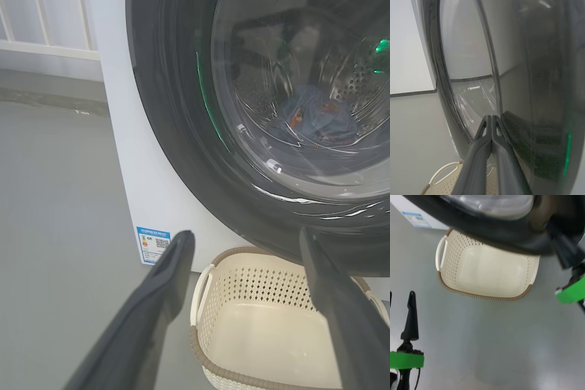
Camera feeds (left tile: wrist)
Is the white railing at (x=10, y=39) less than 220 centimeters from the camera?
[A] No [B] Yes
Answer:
B
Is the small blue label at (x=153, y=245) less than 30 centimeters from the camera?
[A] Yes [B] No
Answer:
B
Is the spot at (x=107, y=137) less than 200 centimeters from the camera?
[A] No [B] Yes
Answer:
B
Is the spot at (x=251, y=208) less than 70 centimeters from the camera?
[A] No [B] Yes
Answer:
B
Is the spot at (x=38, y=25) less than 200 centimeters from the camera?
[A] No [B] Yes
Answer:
B
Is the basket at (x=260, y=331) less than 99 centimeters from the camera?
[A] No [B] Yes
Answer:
B
